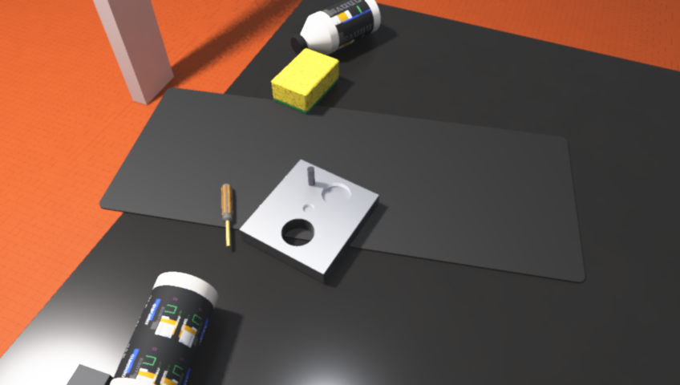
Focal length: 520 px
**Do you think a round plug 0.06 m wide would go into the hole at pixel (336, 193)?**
no

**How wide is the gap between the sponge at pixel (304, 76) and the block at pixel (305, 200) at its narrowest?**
0.11 m

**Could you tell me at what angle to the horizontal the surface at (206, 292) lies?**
58 deg

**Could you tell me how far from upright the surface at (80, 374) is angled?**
90 deg

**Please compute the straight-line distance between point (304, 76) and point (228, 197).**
0.23 m

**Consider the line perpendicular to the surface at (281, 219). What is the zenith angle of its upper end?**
1 deg

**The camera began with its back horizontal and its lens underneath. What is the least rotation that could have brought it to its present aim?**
39 deg

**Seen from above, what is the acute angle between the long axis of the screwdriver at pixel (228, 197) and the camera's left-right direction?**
81 deg

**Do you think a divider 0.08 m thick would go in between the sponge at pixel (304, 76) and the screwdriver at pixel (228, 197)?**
yes

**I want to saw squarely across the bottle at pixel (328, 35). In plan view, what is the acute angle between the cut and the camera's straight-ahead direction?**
40 deg

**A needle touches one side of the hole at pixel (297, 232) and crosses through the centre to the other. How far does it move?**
0.04 m

